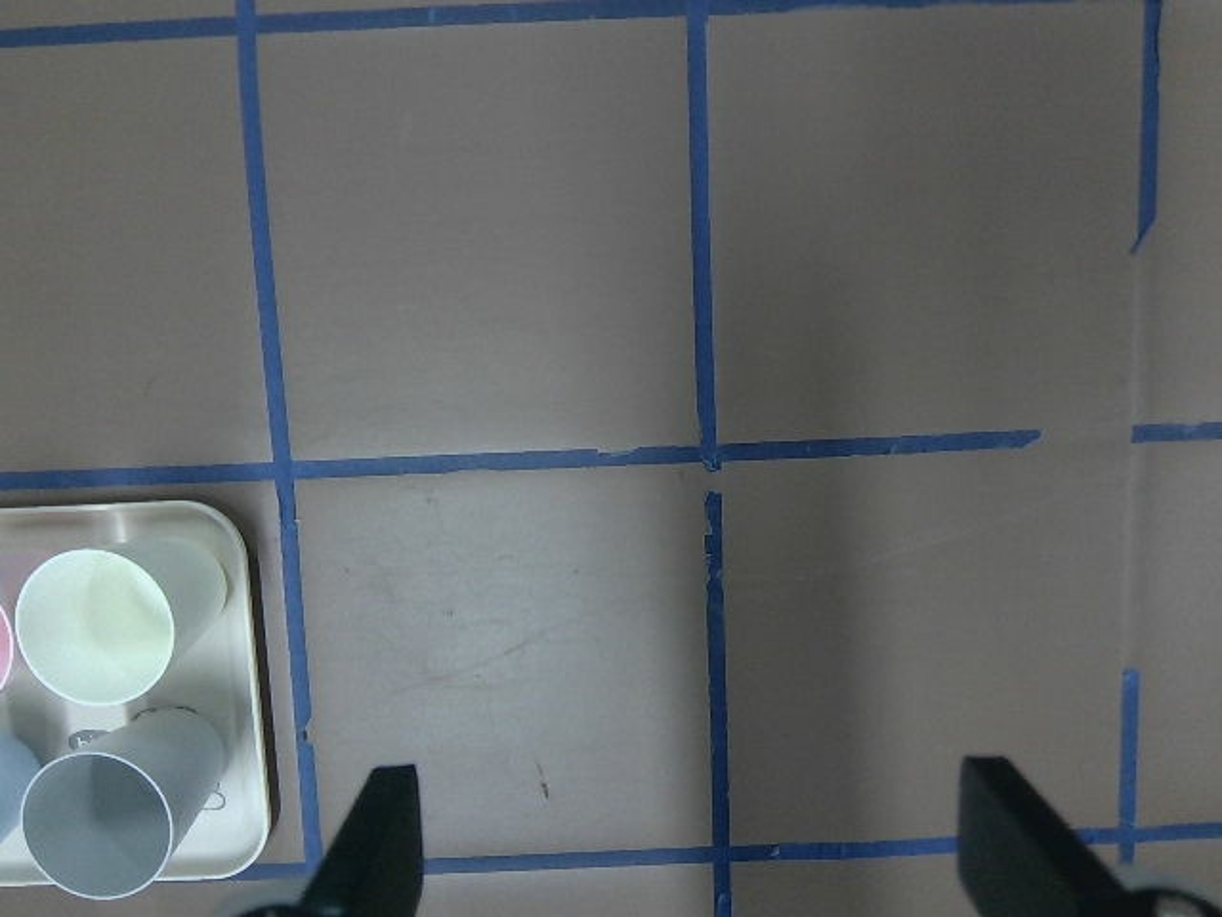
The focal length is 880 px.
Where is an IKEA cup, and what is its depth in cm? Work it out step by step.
Position in the image: (111, 807)
Endpoints: (95, 739), (163, 867)
Size in pixels = sqrt((163 - 95)^2 + (867 - 739)^2) = 145 px
Real size ≈ 7.3 cm
Distance = focal length * real size / size in pixels = 880 * 7.3 / 145 = 44.3 cm
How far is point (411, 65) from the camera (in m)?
0.47
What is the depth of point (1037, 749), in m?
0.52
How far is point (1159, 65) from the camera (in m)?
0.47
